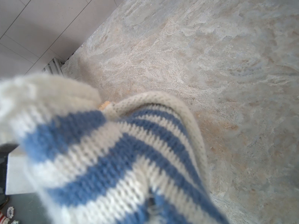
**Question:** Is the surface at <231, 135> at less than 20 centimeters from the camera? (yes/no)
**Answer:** no

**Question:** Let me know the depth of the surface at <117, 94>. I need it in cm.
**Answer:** 40.3 centimeters

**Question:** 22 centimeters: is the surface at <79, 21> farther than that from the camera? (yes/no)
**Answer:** yes

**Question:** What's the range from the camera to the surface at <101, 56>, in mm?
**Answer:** 465 millimeters

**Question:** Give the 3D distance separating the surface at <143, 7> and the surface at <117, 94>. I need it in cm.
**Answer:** 30.9 centimeters

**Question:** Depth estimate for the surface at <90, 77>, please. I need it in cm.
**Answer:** 45.3 centimeters

